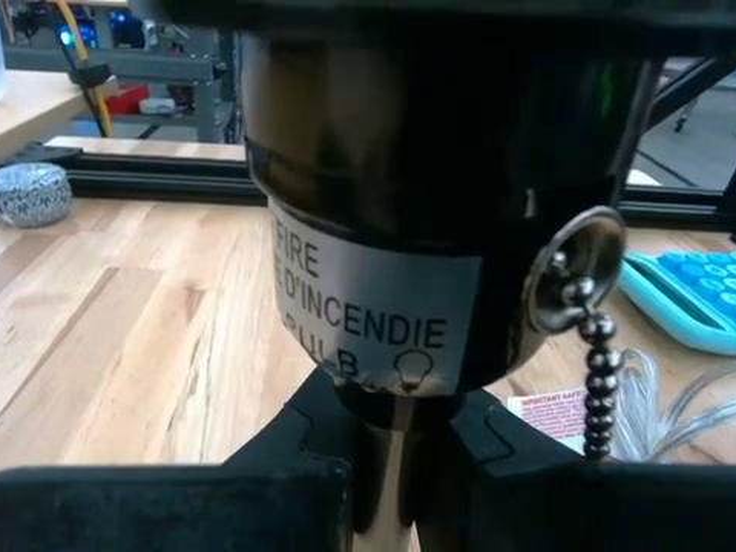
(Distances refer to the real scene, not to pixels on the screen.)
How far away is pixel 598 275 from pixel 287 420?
4.3 centimetres

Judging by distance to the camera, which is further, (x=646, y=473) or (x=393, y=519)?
(x=393, y=519)

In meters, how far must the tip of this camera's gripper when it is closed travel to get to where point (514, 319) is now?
0.053

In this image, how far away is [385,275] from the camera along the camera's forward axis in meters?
0.057

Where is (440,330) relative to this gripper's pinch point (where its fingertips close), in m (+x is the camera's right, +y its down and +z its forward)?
(0.005, -0.014, -0.050)

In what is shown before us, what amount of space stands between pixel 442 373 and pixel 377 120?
0.105ft

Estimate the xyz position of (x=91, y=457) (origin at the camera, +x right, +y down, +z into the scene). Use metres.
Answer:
(-0.122, 0.080, 0.210)

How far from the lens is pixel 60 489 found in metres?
0.033

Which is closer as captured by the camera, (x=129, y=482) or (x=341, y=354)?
(x=129, y=482)

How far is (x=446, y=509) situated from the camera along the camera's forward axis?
0.231 ft

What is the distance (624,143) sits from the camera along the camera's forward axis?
0.053 metres

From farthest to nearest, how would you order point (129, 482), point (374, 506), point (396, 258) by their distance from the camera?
point (374, 506), point (396, 258), point (129, 482)

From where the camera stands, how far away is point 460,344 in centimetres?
6.1

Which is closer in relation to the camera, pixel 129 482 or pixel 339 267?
pixel 129 482

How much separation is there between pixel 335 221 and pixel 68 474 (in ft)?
0.114

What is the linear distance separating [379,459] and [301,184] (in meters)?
0.043

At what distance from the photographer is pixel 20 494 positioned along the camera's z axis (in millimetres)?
33

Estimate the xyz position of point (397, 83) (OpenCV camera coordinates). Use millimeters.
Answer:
(3, -18, 46)

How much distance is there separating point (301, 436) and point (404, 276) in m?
0.025

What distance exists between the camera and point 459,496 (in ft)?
0.214

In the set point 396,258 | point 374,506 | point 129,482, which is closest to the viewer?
point 129,482

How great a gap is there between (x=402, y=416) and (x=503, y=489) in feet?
0.065

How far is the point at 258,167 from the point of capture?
0.196 ft

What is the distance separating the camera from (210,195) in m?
0.425

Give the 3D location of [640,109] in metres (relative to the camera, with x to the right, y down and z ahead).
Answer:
(0.028, -0.017, 0.052)
